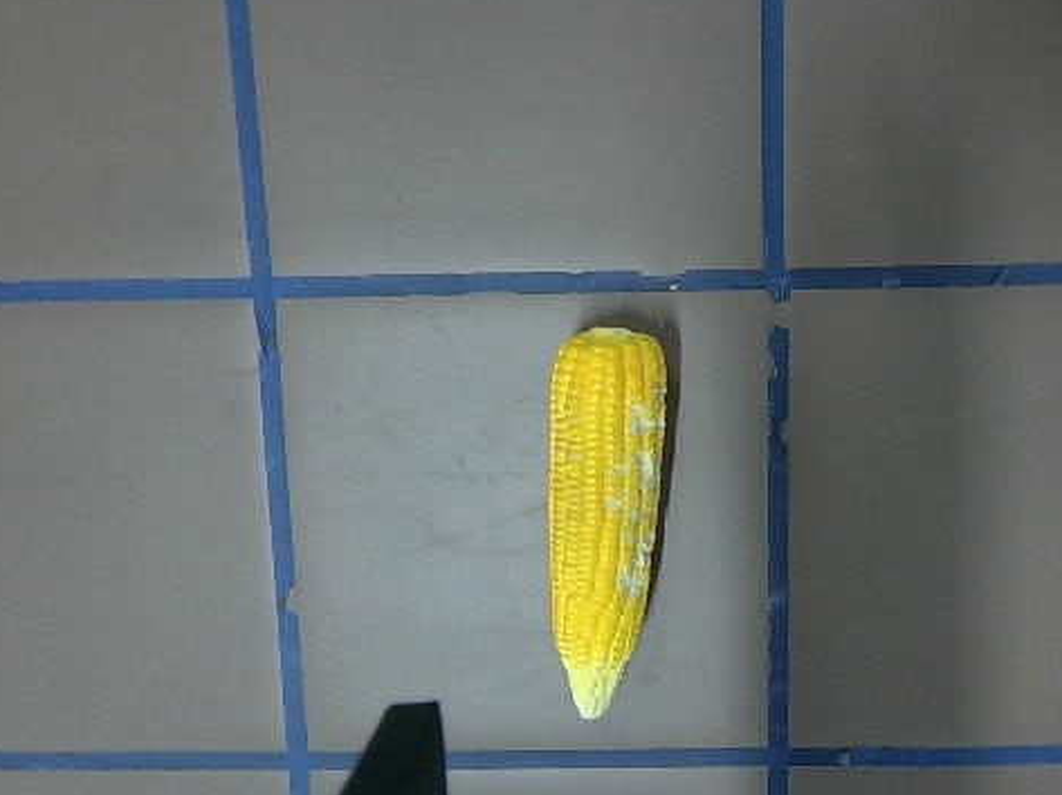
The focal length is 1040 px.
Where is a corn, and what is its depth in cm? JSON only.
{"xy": [609, 378], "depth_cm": 44.6}
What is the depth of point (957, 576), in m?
0.500
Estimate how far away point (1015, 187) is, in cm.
47.0
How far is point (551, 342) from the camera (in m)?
0.485
